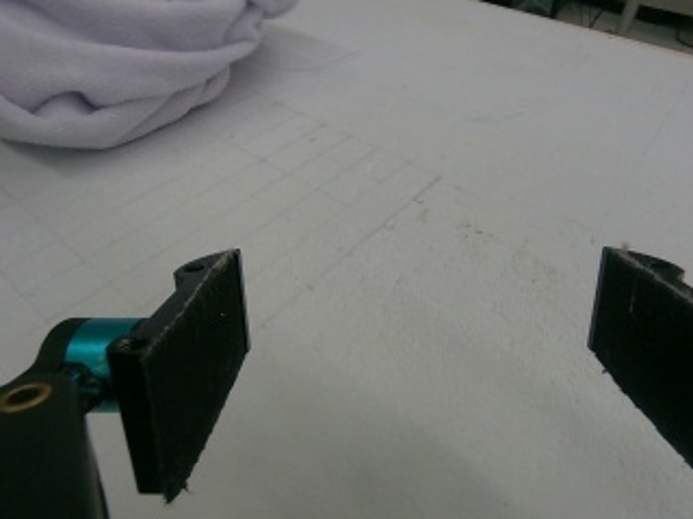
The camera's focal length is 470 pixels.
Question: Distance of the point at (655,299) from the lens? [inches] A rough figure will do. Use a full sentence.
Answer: Seen from the camera, the point at (655,299) lies at a depth of 3 in.

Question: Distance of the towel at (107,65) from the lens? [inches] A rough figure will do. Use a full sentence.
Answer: Seen from the camera, the towel at (107,65) lies at a depth of 9 in.

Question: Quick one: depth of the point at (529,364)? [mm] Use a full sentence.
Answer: The depth of the point at (529,364) is 156 mm.

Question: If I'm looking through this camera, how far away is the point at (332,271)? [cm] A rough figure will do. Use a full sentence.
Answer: Measured from the camera, the point at (332,271) is 19 cm away.

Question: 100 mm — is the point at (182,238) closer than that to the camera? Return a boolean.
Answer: False

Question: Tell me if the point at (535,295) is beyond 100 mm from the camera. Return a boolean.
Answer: True

